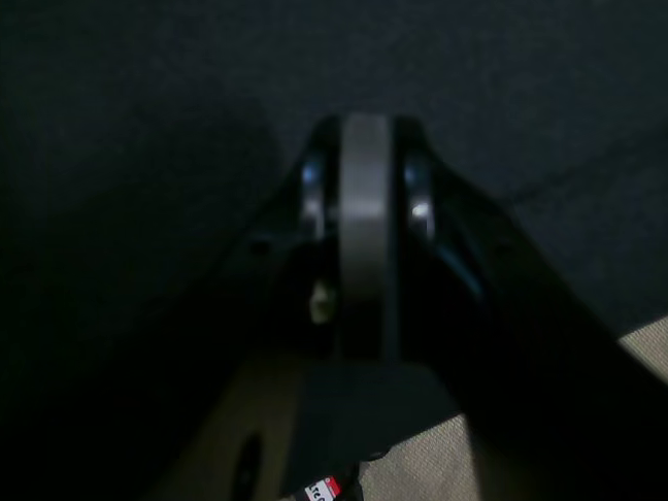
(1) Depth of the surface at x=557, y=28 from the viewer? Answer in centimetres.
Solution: Around 16.4 centimetres.
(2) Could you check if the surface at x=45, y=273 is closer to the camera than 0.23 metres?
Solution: yep
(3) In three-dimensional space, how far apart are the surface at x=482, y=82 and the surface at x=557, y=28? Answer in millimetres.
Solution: I get 29 millimetres.
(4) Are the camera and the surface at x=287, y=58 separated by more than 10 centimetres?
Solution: yep
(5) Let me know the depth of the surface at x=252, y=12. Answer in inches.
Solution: 6.3 inches.
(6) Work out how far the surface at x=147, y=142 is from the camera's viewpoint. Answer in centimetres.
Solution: Depth: 16.4 centimetres.
